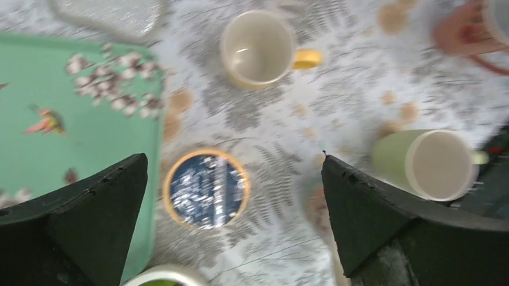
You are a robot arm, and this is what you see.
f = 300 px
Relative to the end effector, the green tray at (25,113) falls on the left.
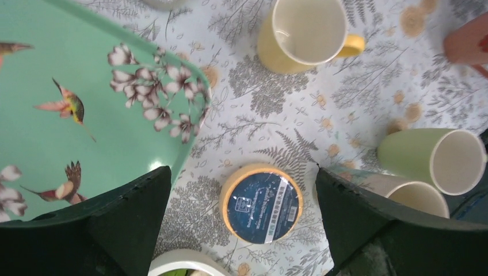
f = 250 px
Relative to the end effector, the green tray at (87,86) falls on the left.
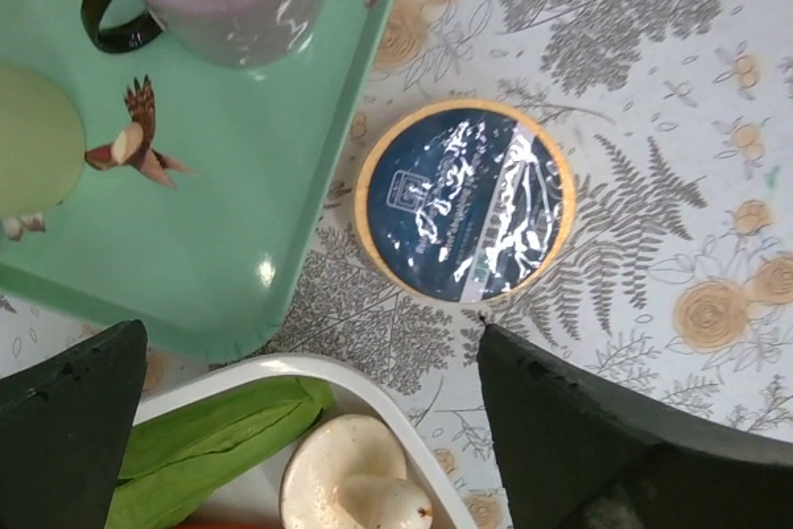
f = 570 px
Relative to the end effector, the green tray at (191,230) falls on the left.
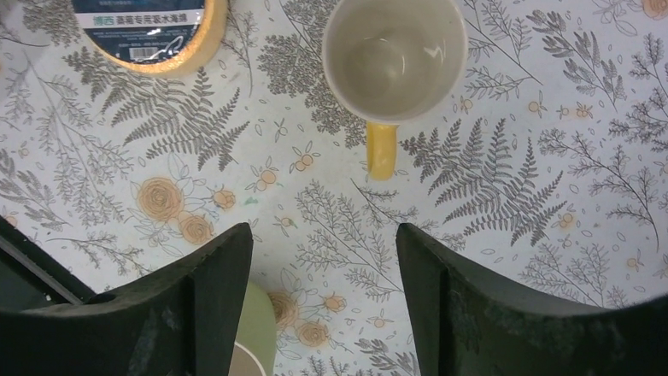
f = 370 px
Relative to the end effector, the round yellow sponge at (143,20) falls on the left.
